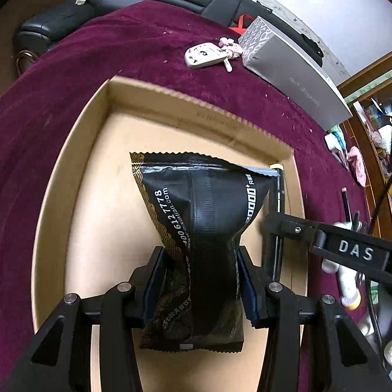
Is the spot at pixel column 139, row 297 at a shallower depth than the spot at pixel column 68, row 144?
Yes.
How long would a straight line from the black foil snack packet near column 200, row 230 to the spot at pixel column 68, row 144 be? (Unit: cm)
8.9
What's the camera depth reading for the black foil snack packet near column 200, row 230? (Unit: cm)
7.8
What's the camera's distance to the spot at pixel column 114, row 179? (Unit: cm)
12.9
From this vantage point, how far off is the spot at pixel column 226, row 117? (Unit: cm)
15.3
Work out how far the spot at pixel column 87, row 215 is from the camera's viewpoint. (Unit: cm)
11.3
Give me the range from the camera to the spot at pixel column 80, row 270. (Unit: cm)
9.8
How far is the spot at pixel column 80, row 270 from the spot at pixel column 203, row 141? (Unit: cm)
15.4
